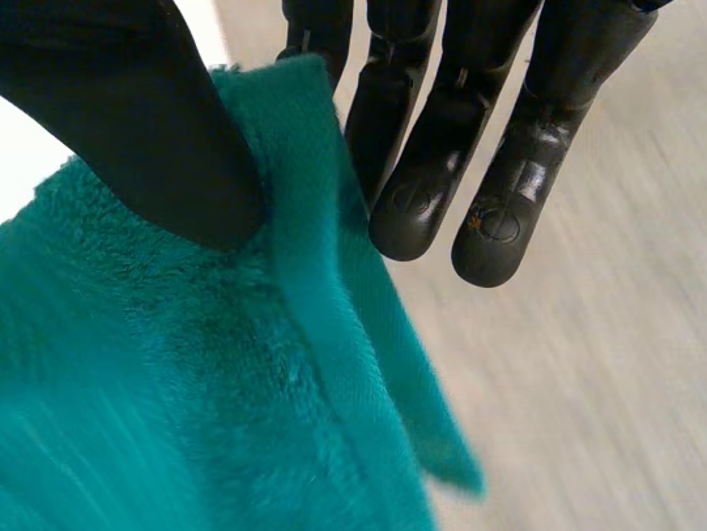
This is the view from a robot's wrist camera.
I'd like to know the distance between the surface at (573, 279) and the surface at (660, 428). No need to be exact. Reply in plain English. Measured point to point, the surface at (573, 279) and the surface at (660, 428) are 16 centimetres apart.
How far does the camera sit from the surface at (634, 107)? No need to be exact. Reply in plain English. Measured from the camera, the surface at (634, 107) is 53 centimetres away.
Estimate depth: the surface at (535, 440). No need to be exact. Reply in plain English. Along the camera's viewing axis, the surface at (535, 440) is 53 centimetres out.
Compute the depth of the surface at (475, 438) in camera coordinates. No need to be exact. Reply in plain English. As far as I can tell, the surface at (475, 438) is 55 centimetres from the camera.
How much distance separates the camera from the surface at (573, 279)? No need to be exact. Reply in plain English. From where the picture was taken, the surface at (573, 279) is about 53 centimetres away.
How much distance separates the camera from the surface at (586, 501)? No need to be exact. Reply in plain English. The surface at (586, 501) has a depth from the camera of 51 centimetres.
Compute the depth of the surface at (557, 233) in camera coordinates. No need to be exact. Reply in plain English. From the viewpoint of this photo, the surface at (557, 233) is 54 centimetres away.
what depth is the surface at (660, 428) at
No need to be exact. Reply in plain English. The z-distance from the camera to the surface at (660, 428) is 49 centimetres.
